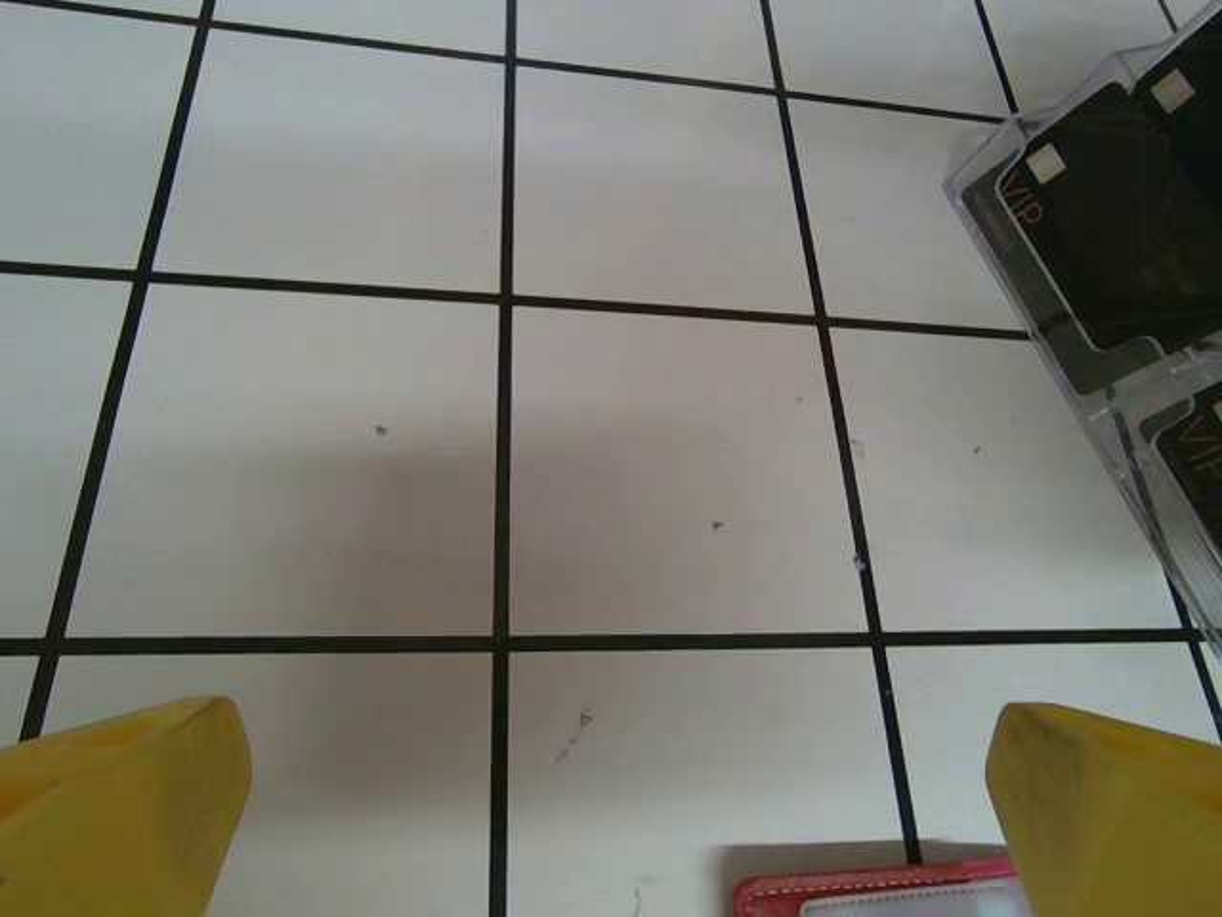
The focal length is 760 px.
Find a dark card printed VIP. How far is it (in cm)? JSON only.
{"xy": [1121, 230], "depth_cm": 23.4}
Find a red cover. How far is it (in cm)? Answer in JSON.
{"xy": [812, 887], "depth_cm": 17.0}
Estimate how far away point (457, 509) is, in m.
0.196
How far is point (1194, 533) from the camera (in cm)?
23.0
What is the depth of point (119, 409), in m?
0.191
